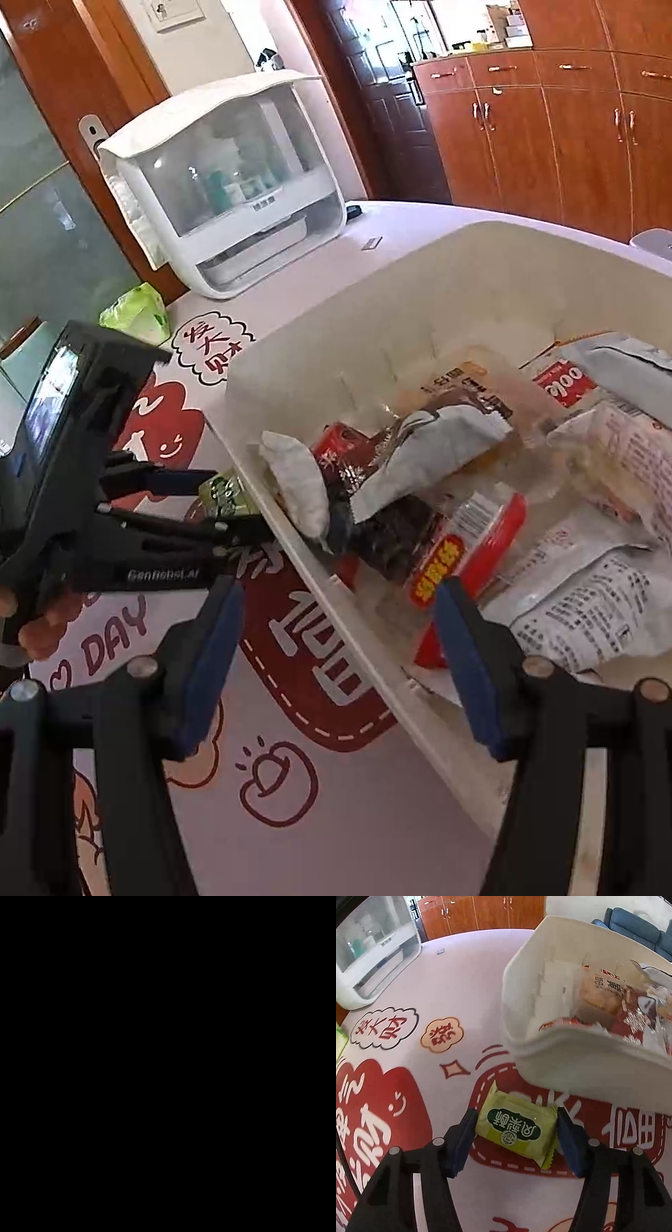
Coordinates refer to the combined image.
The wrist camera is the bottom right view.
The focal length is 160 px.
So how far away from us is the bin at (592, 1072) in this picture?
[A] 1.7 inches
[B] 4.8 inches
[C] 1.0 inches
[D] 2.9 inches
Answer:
[D]
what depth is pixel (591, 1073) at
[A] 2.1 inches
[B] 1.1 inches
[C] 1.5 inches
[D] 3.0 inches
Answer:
[D]
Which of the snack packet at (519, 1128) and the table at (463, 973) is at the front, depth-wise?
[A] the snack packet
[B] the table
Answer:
[A]
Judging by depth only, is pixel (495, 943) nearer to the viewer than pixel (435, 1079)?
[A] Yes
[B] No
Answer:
[B]
